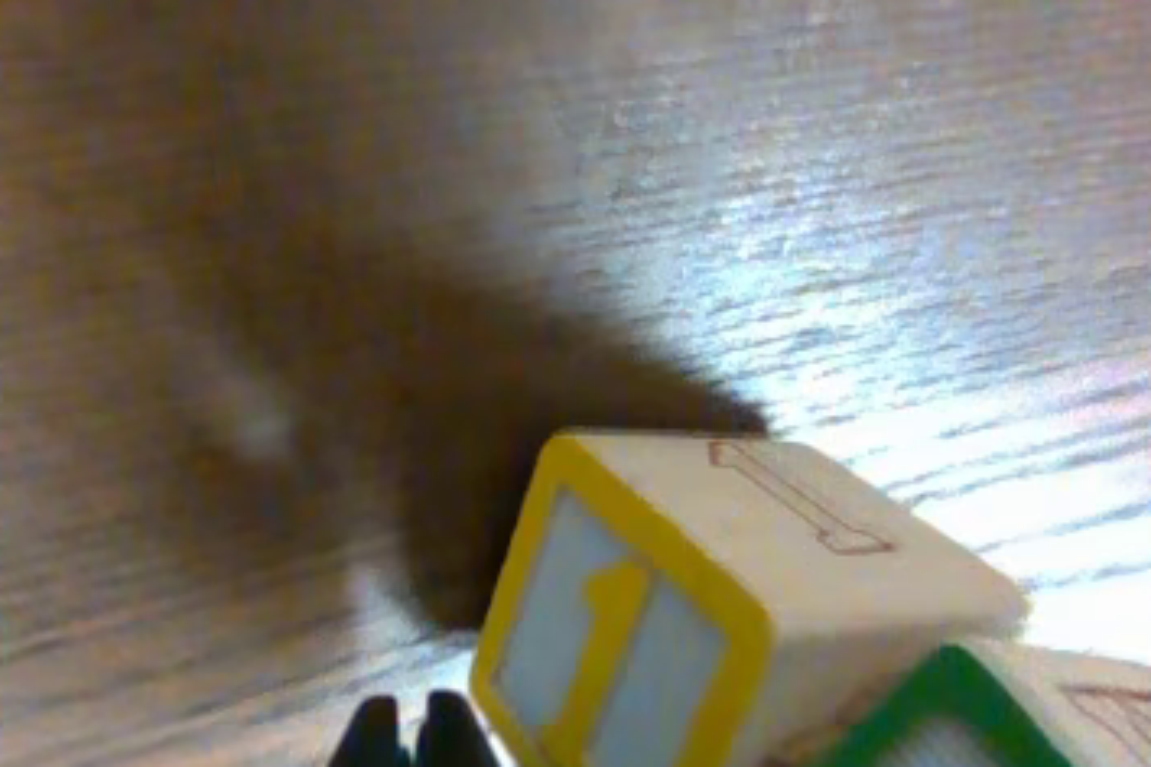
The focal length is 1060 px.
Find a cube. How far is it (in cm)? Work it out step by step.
Location: (726, 586)
Endpoints: (574, 433), (812, 739)
Span in pixels = sqrt((812 - 574)**2 + (739 - 433)**2) = 388 px
True span ~ 3.0 cm
Distance from the camera = focal length * true span / span in pixels = 1060 * 3.0 / 388 = 8.2 cm
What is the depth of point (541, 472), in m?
0.09
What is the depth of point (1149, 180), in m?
0.11
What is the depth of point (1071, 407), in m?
0.12
